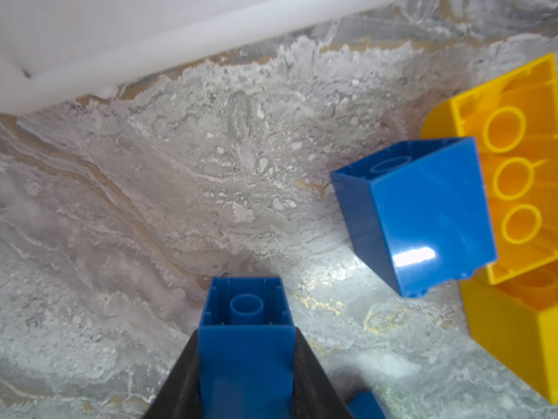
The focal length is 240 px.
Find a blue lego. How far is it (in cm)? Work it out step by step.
Pixel: (247, 328)
Edges: (198, 348), (294, 348)
Span in the image = 294 - 198 = 96 px
True span ~ 3.1 cm
Depth = focal length * true span / span in the image = 240 * 3.1 / 96 = 7.8 cm
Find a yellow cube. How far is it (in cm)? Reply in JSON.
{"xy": [526, 315], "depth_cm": 8.2}
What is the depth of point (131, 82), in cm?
9.0
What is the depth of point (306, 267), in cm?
10.6
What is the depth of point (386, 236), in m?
0.071
